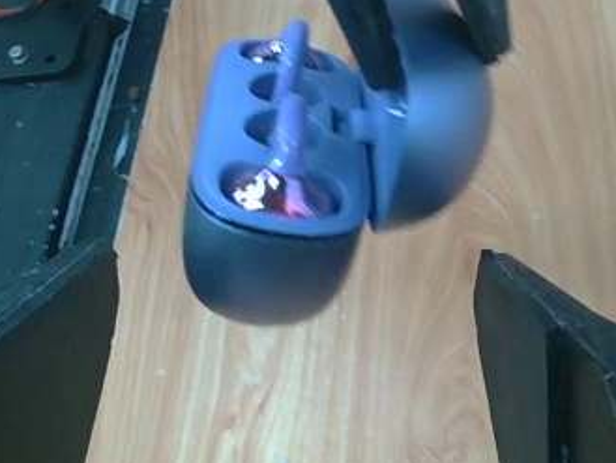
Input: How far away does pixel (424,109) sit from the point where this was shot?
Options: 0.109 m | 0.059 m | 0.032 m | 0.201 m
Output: 0.109 m
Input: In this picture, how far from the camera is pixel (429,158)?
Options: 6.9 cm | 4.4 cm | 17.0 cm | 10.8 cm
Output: 10.8 cm
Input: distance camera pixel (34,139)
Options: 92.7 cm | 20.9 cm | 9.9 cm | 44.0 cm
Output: 44.0 cm
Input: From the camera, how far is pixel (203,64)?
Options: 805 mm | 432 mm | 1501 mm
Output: 432 mm
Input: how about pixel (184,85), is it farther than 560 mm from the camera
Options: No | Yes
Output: No
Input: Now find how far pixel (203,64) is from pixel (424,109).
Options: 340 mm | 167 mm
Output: 340 mm
